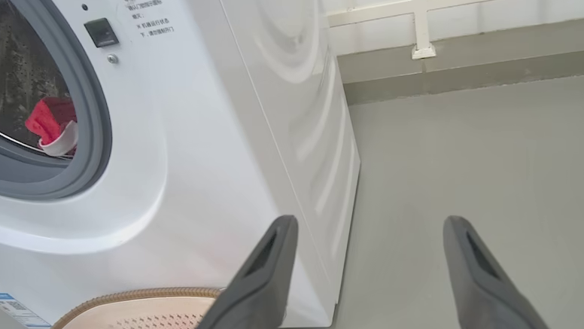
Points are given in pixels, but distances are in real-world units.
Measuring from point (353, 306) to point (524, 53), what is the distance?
0.734 m

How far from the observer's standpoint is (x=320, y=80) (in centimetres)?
53.4

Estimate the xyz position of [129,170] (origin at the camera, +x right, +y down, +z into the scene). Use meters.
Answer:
(-0.163, 0.006, 0.409)

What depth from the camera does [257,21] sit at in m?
0.358

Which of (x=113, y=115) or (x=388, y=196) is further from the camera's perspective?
(x=388, y=196)

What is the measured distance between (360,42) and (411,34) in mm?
146

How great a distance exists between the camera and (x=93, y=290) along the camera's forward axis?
1.825 feet

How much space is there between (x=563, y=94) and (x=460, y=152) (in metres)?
0.291

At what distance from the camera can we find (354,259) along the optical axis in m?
0.584

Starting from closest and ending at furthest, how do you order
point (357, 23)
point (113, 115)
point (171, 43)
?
point (171, 43)
point (113, 115)
point (357, 23)

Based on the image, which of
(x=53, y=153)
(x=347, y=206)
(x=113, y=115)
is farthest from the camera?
(x=347, y=206)

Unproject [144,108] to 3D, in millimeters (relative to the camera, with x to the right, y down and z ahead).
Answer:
(-128, -50, 351)

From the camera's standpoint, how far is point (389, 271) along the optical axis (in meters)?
0.542

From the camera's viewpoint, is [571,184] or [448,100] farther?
[448,100]

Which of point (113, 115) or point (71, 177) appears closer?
point (113, 115)

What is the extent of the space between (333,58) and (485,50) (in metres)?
0.512

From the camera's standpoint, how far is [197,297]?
49.2cm

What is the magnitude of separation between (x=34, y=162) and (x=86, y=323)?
21.9 centimetres

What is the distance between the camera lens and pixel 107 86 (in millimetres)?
350

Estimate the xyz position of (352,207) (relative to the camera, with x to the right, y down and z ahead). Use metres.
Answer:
(0.109, 0.079, 0.662)

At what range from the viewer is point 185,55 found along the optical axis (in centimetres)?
29.1

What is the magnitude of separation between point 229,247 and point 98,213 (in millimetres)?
162

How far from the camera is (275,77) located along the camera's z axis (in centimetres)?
38.6
